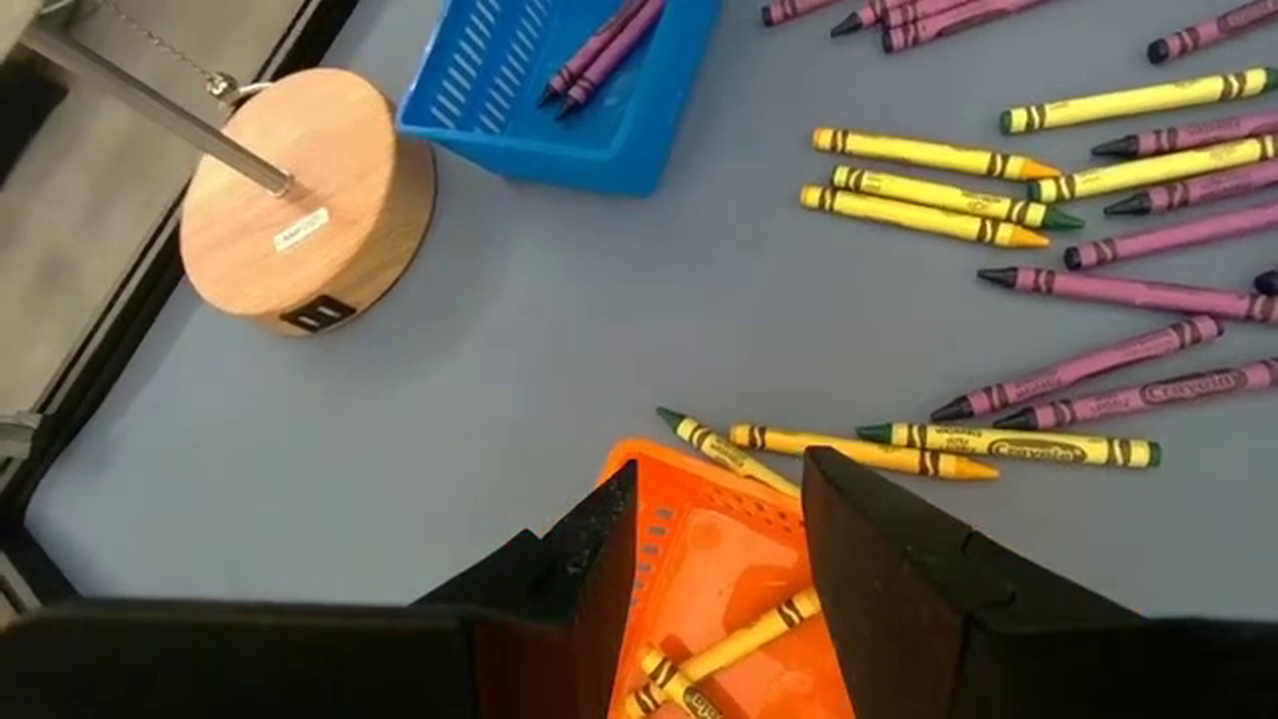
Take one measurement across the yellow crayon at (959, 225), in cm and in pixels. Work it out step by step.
Actual size ≈ 9.2 cm
Edges: (801, 194), (1050, 244)
Apparent size = √((1050 - 801)² + (244 - 194)²) = 254 px
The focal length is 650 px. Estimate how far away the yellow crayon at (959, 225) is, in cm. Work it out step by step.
Depth = focal length · actual size / apparent size = 650 · 9.2 / 254 = 23.5 cm
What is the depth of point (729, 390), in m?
0.259
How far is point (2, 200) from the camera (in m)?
2.040
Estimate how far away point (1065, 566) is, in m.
0.207
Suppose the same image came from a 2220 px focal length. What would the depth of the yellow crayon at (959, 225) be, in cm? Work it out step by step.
Depth = focal length · actual size / apparent size = 2220 · 9.2 / 254 = 80.4 cm
